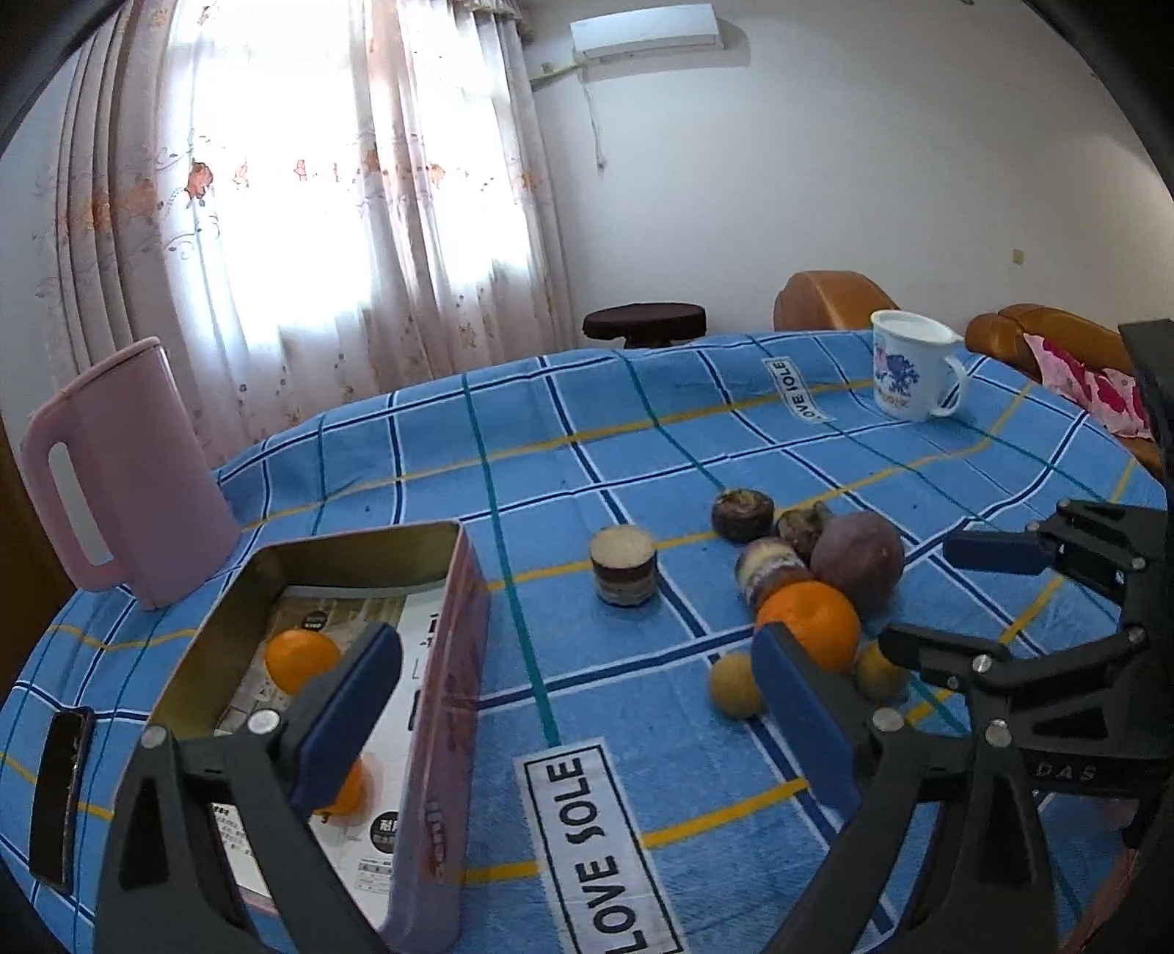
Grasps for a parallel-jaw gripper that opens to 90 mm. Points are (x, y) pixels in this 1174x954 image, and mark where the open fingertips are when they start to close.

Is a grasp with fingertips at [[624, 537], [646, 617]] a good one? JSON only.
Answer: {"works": true}

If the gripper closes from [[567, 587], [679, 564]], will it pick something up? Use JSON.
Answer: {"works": true}

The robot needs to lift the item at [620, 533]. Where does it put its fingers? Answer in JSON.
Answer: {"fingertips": [[573, 580], [676, 569]]}

